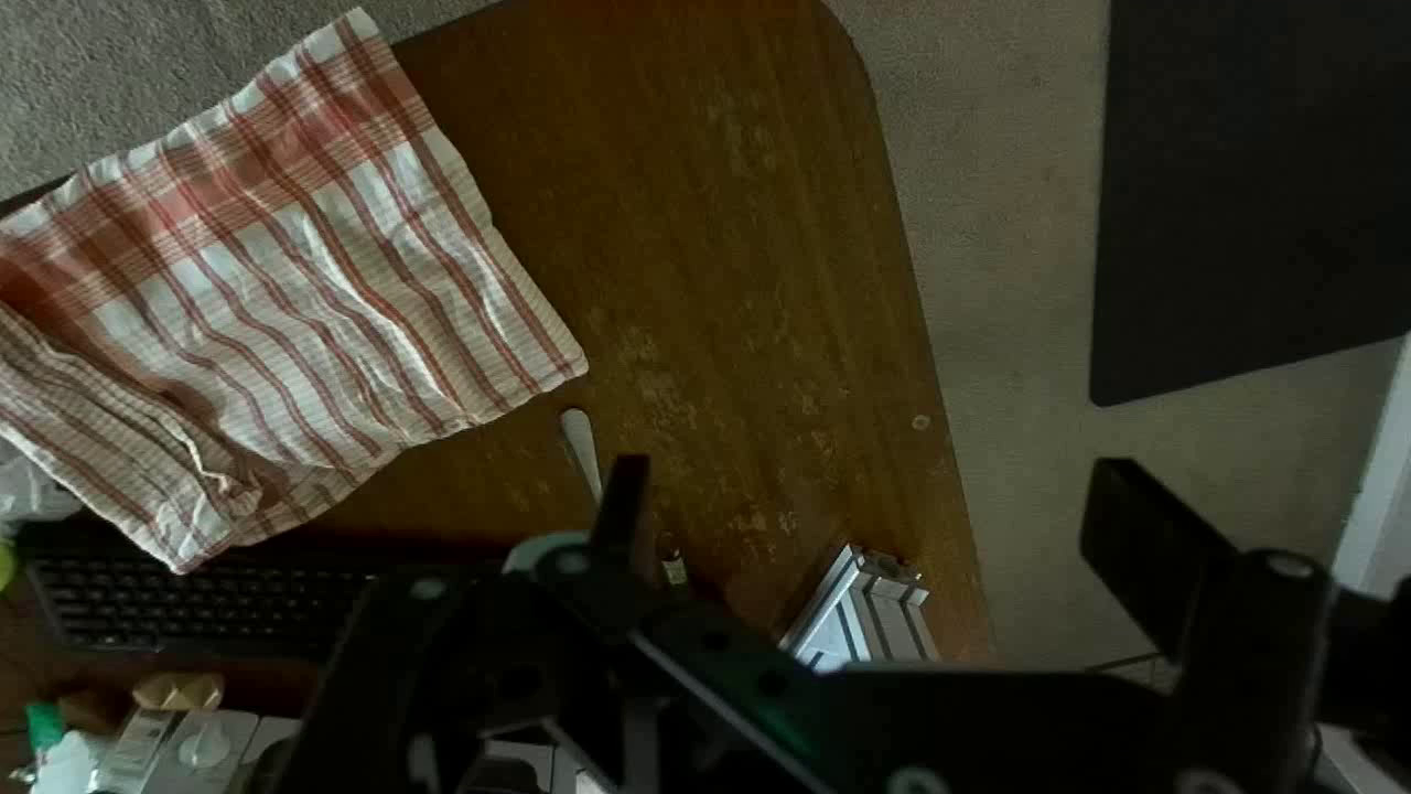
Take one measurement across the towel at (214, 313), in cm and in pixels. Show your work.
True size ≈ 29.6 cm
Edge pixels: (120, 154), (330, 508)
Size in the image = sqrt((330 - 120)^2 + (508 - 154)^2) = 412 px
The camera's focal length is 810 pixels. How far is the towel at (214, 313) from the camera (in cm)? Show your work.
Depth = focal length * true size / size in the image = 810 * 29.6 / 412 = 58.2 cm
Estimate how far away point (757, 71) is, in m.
0.535
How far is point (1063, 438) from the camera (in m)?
1.693
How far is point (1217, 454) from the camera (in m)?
1.759
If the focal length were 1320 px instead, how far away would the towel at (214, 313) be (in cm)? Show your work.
Depth = focal length * true size / size in the image = 1320 * 29.6 / 412 = 94.8 cm
